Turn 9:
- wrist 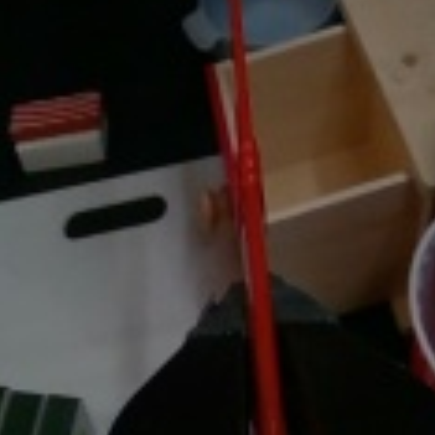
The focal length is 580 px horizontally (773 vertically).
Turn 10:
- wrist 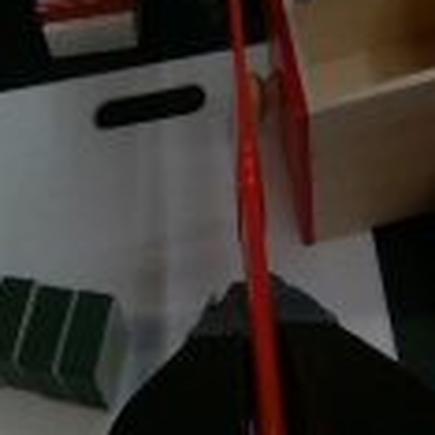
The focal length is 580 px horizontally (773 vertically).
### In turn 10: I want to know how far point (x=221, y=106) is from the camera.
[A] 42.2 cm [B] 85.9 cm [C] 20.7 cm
A

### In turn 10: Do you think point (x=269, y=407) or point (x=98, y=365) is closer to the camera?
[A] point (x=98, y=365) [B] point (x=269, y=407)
B

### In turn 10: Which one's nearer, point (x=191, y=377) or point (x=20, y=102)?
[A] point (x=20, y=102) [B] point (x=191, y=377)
B

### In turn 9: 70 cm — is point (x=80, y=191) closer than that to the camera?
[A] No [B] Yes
B

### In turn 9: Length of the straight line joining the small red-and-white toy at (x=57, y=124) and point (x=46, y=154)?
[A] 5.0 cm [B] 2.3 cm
B

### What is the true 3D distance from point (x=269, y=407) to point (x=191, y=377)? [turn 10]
1.4 cm.

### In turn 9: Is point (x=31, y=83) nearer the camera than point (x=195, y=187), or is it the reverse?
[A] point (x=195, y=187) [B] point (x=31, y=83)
A

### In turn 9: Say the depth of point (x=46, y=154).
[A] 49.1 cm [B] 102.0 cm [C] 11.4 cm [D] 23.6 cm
A

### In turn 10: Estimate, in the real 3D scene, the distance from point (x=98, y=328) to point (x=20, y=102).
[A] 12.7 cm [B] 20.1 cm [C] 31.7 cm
B

